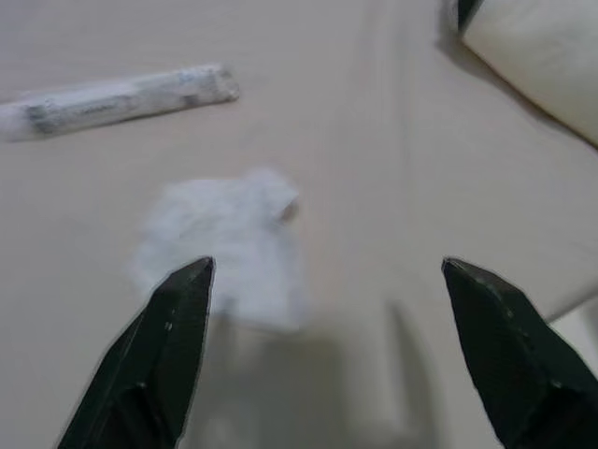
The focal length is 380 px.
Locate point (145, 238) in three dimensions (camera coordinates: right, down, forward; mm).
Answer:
(-78, 8, 189)

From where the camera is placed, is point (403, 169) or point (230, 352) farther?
point (403, 169)

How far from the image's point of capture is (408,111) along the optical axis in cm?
25.4

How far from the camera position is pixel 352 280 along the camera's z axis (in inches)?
7.07

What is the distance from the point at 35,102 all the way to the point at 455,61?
0.289 metres

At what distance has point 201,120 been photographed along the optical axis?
241mm

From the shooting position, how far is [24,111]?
222 millimetres

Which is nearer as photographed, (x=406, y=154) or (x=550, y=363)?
(x=550, y=363)

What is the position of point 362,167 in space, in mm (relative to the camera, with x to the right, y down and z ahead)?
(36, -31, 222)

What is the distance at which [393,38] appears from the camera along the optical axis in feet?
0.999

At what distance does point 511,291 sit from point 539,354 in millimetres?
19

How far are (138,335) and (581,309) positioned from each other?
0.191m

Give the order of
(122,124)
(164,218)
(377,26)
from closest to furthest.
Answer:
(164,218)
(122,124)
(377,26)

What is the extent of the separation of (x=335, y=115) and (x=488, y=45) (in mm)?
119

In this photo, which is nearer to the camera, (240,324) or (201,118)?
(240,324)

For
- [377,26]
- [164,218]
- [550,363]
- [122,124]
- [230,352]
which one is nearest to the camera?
[550,363]

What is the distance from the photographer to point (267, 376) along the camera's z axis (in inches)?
6.07

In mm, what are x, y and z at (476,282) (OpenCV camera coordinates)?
(42, 14, 92)

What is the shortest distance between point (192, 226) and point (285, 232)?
47 mm

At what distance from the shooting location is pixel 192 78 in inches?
9.55

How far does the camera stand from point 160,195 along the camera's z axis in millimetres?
205

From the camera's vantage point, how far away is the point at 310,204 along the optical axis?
0.205 metres
